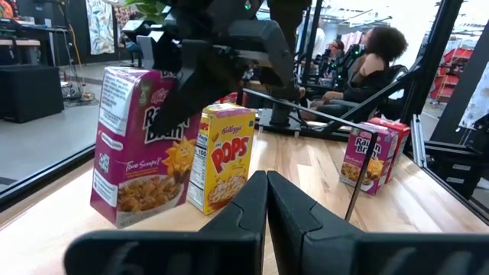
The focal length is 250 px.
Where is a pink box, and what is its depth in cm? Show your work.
Location: (143, 160)
Opposite edges: (95, 144), (193, 155)
Size in the image = √((193 - 95)² + (155 - 144)²) = 99 px
True size ≈ 8.3 cm
Distance = focal length · true size / size in the image = 250 · 8.3 / 99 = 21.0 cm
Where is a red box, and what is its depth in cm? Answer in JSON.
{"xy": [401, 128], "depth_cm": 49.5}
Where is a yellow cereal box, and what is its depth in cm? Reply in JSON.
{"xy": [225, 140], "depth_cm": 29.0}
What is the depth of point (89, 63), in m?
4.733
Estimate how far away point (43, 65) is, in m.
3.239
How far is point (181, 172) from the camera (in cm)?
23.7
